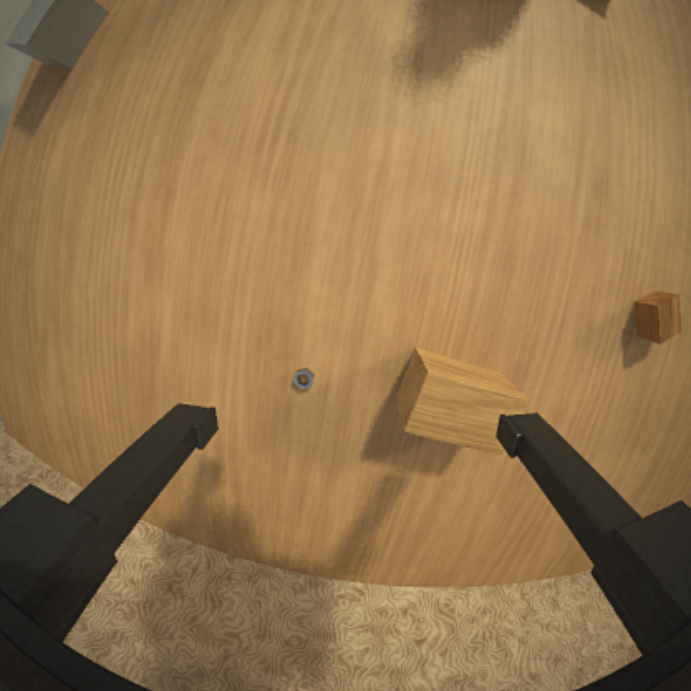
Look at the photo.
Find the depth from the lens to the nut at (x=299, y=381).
About 0.176 metres

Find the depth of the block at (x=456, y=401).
About 0.135 metres

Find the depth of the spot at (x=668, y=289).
About 0.148 metres

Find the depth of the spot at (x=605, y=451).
About 0.181 metres

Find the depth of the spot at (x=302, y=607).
About 0.192 metres

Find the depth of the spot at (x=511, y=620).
About 0.181 metres

